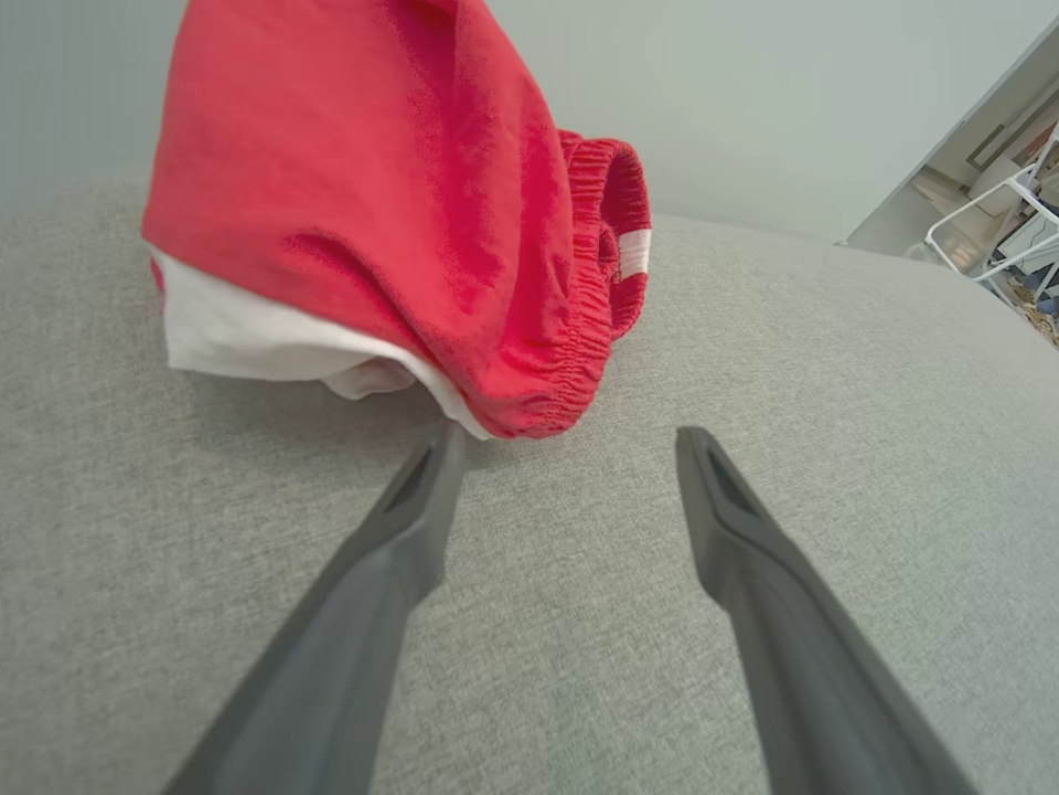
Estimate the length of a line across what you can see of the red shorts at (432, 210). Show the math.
Real size: about 15.3 cm
Edges: (154, 160), (649, 249)
Size in the image = sqrt((649 - 154)^2 + (249 - 160)^2) = 503 px
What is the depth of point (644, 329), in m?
0.255
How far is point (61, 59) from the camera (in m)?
0.363
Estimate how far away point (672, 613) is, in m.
0.159
